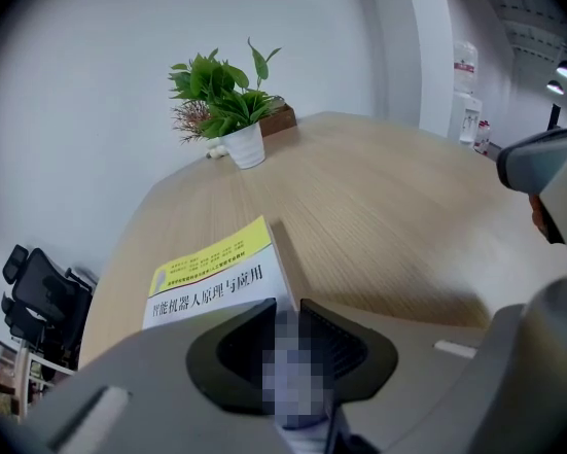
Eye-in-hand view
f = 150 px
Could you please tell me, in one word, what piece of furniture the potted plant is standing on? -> Table
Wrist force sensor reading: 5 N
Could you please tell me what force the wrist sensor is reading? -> The wrist force sensor is reading 5 N.
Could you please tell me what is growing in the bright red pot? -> The pot is actually white rather than red, and a leafy green plant is growing in it.
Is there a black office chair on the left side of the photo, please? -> Yes, there is a black office chair on the left side.
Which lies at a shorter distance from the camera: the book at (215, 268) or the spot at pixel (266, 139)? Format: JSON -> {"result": "book at (215, 268)"}
